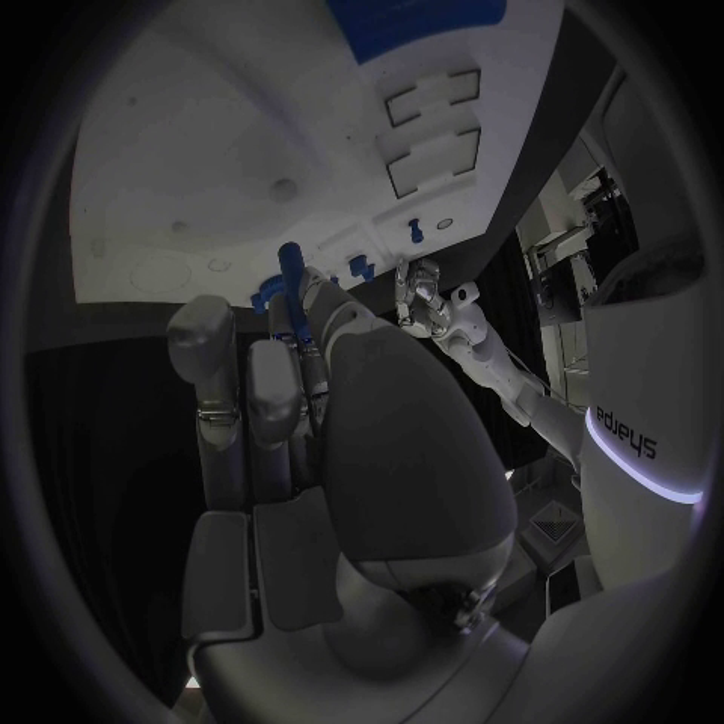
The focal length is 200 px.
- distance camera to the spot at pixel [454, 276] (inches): 20.8
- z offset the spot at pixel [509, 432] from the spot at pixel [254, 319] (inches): 35.7
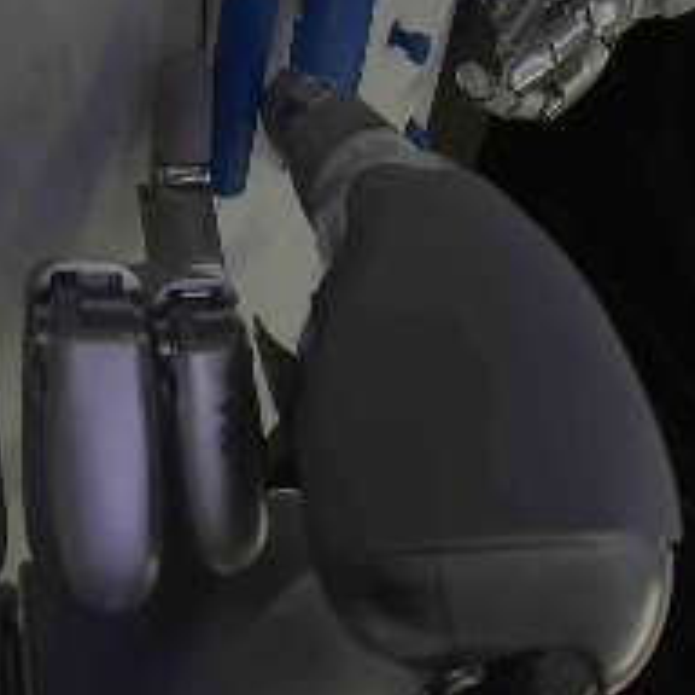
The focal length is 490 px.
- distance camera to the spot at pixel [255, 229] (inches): 8.3
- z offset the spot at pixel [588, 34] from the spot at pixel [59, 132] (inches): 8.4
